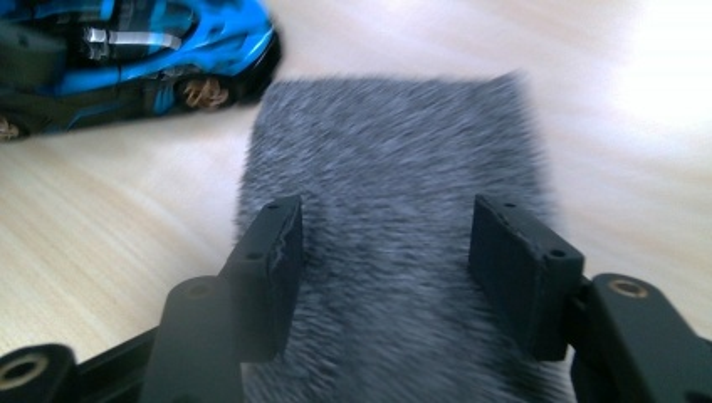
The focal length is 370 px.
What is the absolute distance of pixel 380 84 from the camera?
16.2 cm

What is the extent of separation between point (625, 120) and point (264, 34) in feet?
0.525

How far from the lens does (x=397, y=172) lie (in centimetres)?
13.0

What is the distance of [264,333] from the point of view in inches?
2.73

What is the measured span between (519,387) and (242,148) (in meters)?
0.130

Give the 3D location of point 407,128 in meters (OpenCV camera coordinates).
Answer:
(0.020, -0.028, 0.140)

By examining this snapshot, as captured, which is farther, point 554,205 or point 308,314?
point 554,205

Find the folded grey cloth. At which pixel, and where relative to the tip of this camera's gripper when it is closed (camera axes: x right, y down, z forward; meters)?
(395, 209), offset (0.005, -0.004, 0.010)

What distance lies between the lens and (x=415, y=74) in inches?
6.64

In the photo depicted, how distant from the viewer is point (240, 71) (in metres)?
0.151

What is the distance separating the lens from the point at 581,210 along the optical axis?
0.455 ft

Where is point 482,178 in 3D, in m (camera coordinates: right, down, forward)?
(0.044, -0.008, 0.127)

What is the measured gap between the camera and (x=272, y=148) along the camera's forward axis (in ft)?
0.486

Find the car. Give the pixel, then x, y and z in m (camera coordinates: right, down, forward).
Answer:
(151, 51), at (-0.083, -0.061, 0.149)

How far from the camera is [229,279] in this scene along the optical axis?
6.7cm

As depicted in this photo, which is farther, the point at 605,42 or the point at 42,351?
the point at 605,42

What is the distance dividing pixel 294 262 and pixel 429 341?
1.64 inches

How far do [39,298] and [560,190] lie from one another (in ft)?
0.657

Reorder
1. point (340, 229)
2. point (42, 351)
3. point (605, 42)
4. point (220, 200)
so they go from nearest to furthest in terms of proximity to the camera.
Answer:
point (42, 351), point (340, 229), point (220, 200), point (605, 42)
